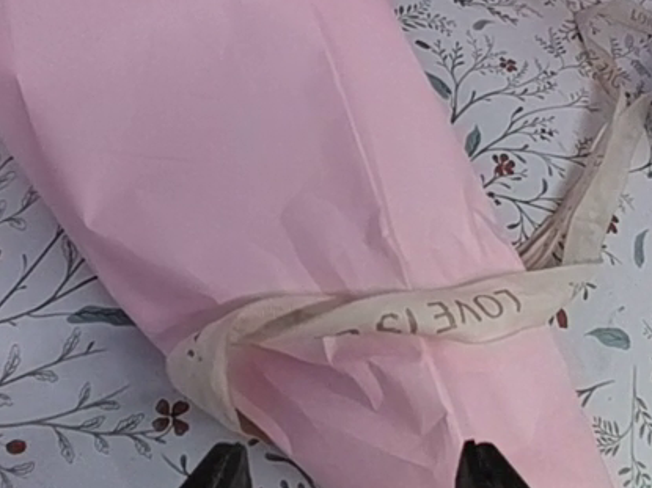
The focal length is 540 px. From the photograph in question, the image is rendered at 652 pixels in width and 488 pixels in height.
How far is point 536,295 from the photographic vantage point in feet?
0.56

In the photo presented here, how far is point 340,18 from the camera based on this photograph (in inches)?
7.36

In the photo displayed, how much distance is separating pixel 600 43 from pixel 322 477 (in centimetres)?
38.9

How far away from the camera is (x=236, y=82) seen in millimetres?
169

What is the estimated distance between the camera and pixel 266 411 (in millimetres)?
163

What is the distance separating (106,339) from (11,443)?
57 millimetres

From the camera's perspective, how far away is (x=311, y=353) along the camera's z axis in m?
0.15

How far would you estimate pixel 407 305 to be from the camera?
152 millimetres

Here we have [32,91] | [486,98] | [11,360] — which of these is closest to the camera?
[32,91]

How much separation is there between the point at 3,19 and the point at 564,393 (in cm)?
24.8

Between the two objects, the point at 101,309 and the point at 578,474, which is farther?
the point at 101,309

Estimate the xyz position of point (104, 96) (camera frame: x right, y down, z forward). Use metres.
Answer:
(-0.073, -0.047, 0.160)

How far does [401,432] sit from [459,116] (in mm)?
200

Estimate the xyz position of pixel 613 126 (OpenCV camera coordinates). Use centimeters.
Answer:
(19.8, -7.9, 32.6)

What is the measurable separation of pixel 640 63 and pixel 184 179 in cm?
39.7

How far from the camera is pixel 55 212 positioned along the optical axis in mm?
172

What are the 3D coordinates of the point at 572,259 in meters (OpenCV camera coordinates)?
(0.130, 0.010, 0.264)

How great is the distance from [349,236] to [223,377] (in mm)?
57

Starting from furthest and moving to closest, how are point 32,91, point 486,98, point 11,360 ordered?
point 486,98
point 11,360
point 32,91

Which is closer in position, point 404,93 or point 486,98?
point 404,93

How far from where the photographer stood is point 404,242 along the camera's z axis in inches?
6.62

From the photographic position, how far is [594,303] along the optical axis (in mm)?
257

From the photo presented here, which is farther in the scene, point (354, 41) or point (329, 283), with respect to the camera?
point (354, 41)
